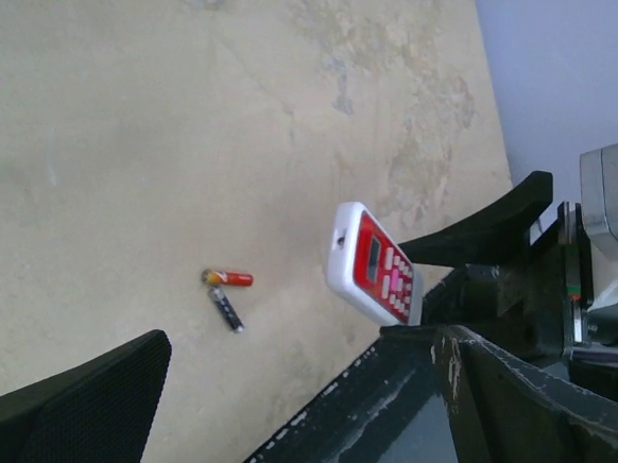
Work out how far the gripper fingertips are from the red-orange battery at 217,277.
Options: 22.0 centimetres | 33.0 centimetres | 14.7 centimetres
22.0 centimetres
